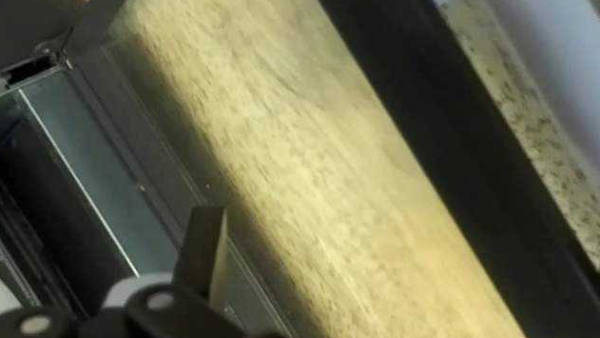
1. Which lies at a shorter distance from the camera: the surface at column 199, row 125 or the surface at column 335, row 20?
surface at column 335, row 20
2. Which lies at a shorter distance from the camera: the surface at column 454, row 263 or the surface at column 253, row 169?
surface at column 454, row 263
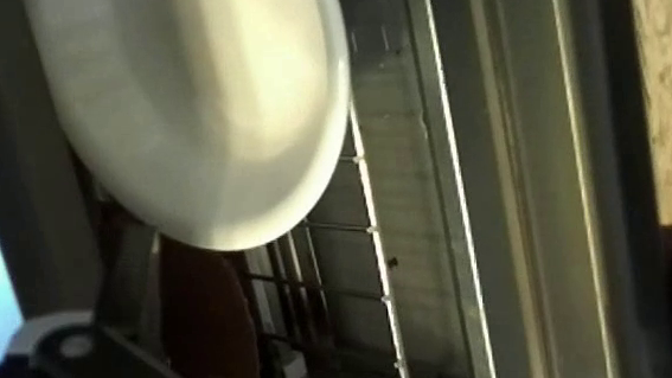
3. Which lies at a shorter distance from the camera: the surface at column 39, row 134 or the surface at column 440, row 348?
surface at column 39, row 134
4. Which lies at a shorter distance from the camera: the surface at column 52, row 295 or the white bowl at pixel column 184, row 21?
surface at column 52, row 295
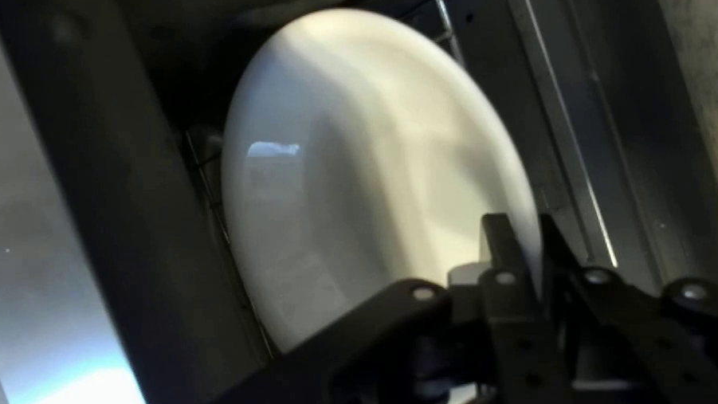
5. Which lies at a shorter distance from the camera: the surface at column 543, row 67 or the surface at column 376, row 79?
surface at column 376, row 79
